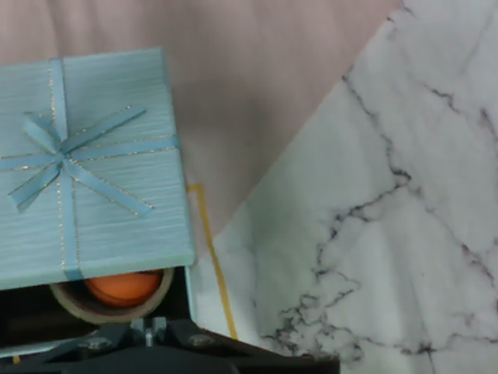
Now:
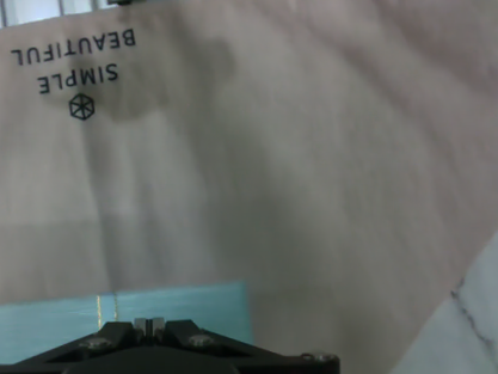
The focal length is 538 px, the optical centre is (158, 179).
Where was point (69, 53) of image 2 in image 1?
out of view
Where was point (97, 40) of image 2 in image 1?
out of view
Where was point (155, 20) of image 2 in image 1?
out of view
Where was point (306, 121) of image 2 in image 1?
out of view
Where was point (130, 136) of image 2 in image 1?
out of view
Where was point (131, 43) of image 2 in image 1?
out of view
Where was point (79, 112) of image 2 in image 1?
out of view
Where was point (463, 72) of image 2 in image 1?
out of view
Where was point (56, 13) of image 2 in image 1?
out of view
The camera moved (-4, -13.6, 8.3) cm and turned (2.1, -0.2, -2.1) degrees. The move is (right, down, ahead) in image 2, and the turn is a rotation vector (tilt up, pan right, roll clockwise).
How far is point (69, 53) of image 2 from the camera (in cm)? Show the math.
Same point in image 1: out of view, so can't triangulate
Depth by eye ≈ 36.4 cm
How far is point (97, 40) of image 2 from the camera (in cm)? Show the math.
Same point in image 1: out of view, so can't triangulate
Depth by eye ≈ 36.6 cm
